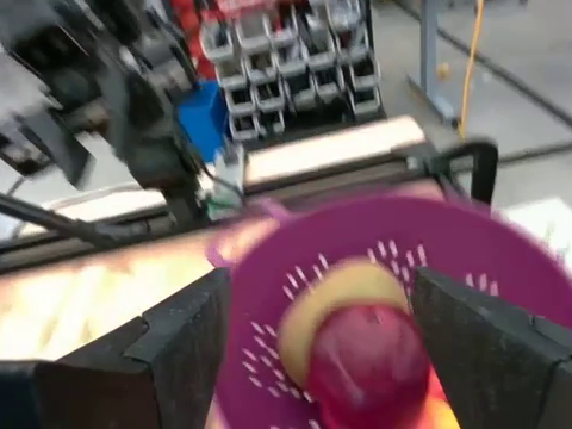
For alignment with the dark red ball at x=367, y=350, would you move the gripper left or right? Reply in plain English.
Answer: That's right.
Quick one: in the hand's frame, is the dark red ball at x=367, y=350 up or down from the tool line, and how far? Answer in centimeters. Reply in plain English.
Answer: The dark red ball at x=367, y=350 is 3.2cm down.
how far ahead of the gripper tips is the dark red ball at x=367, y=350 along its axis
Answer in centimeters. Reply in plain English.
Answer: 0.8cm or so.
